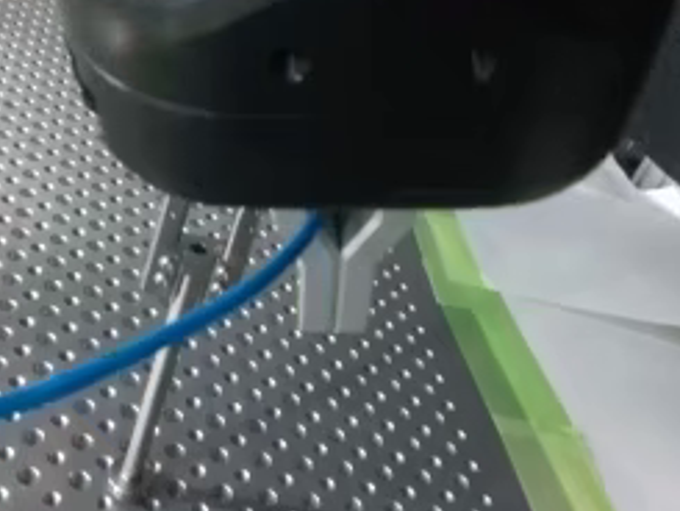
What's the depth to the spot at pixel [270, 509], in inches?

Looks like 14 in.

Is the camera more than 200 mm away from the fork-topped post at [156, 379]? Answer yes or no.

Yes.

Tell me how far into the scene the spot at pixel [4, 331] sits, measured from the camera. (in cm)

39 cm from the camera.

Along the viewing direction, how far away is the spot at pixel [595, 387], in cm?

52 cm.

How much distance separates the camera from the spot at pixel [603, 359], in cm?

55 cm from the camera.

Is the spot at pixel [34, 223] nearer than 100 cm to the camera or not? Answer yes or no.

Yes.

